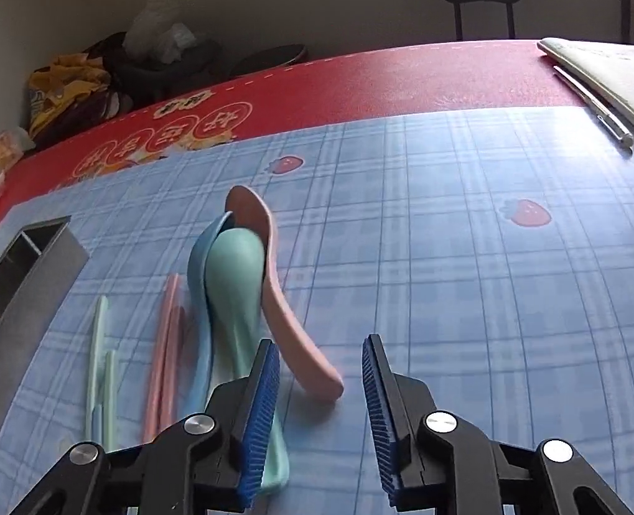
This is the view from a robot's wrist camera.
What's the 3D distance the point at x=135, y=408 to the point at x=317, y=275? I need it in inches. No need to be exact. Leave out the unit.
5
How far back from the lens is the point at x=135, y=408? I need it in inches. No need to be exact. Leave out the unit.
7
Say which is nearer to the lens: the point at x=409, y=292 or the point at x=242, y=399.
point at x=242, y=399
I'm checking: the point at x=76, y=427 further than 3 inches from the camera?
yes
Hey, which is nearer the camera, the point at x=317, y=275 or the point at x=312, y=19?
point at x=317, y=275
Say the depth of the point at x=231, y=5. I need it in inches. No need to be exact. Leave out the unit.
40
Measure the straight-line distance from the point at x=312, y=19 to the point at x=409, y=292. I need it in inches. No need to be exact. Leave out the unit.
45
